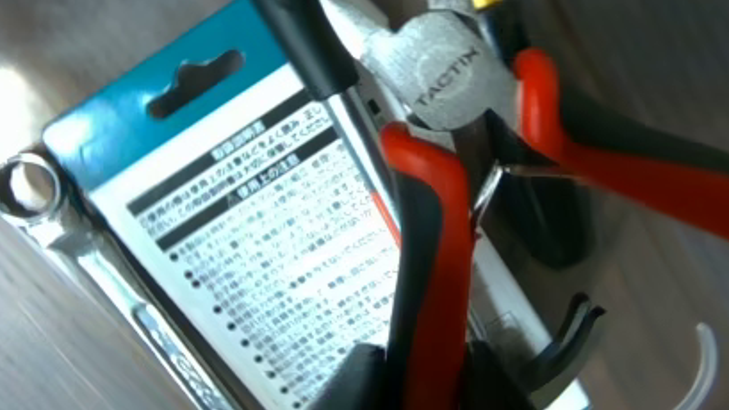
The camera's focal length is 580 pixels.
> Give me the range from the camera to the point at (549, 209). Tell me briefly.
Close to 16.1 centimeters.
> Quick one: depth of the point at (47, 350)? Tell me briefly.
18.2 centimeters, roughly.
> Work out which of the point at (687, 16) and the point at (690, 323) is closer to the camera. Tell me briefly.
The point at (687, 16) is nearer the lens.
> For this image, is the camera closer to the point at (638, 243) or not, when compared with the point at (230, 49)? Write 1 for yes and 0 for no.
0
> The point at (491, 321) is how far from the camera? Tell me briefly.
I'd estimate 15.9 centimeters.
